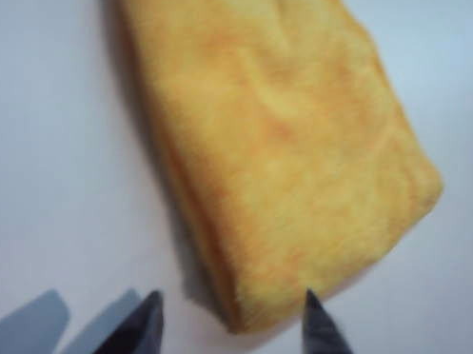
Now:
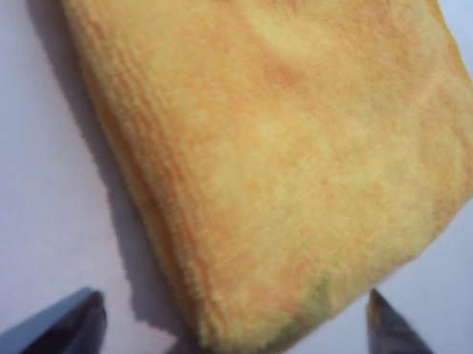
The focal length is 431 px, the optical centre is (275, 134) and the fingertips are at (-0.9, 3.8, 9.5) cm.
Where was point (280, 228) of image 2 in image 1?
[283, 230]
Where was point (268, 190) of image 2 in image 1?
[275, 206]
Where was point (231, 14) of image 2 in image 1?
[247, 91]
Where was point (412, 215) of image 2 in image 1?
[372, 228]
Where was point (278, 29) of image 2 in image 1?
[277, 99]
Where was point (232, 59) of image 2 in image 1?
[249, 120]
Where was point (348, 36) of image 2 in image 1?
[324, 102]
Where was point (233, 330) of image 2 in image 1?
[257, 291]
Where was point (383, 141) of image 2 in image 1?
[350, 176]
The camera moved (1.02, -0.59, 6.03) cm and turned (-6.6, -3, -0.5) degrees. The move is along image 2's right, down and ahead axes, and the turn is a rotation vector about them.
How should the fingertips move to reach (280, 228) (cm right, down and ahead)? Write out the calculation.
In image 1: (283, 230)
Lens distortion: small
Corrected for the turn = (283, 230) rotated by (6.6, 3, 0.5) degrees = (305, 179)
Parallax in y = 179 - 228 = -49 px
Pixels from centre = 179 - 134 = 45 px
Depth = (focal length * move down - pixels from centre * move ahead) / parallax = (431 * (-0.59) - 45 * 6.03) / (-49) = (-254.29 - 271.35) / (-49) = -525.64 / (-49) = 10.7 cm
Right of the camera = (x - centre x) * depth / focal length = (280 - 275) * 10.7 / 431 = 0.1 cm
Down from the camera = (y - centre y) * depth / focal length = (228 - 134) * 10.7 / 431 = 2.3 cm
From the fingertips = (right, down, depth) - fingertips = (0.1, 2.3, 10.7) - (-0.9, 3.8, 9.5) = (1.0, -1.5, 1.2) cm
Between the fingers? no
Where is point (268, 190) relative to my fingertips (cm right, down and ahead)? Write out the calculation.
In image 1: (275, 206)
Lens distortion: small
Corrected for the turn = (275, 206) rotated by (6.6, 3, 0.5) degrees = (297, 156)
Parallax in y = 156 - 190 = -34 px
Pixels from centre = 156 - 134 = 22 px
Depth = (focal length * move down - pixels from centre * move ahead) / parallax = (431 * (-0.59) - 22 * 6.03) / (-34) = (-254.29 - 132.66) / (-34) = -386.95 / (-34) = 11.4 cm
Right of the camera = (x - centre x) * depth / focal length = (268 - 275) * 11.4 / 431 = -0.2 cm
Down from the camera = (y - centre y) * depth / focal length = (190 - 134) * 11.4 / 431 = 1.5 cm
From the fingertips = (right, down, depth) - fingertips = (-0.2, 1.5, 11.4) - (-0.9, 3.8, 9.5) = (0.7, -2.3, 1.9) cm
Between the fingers? no
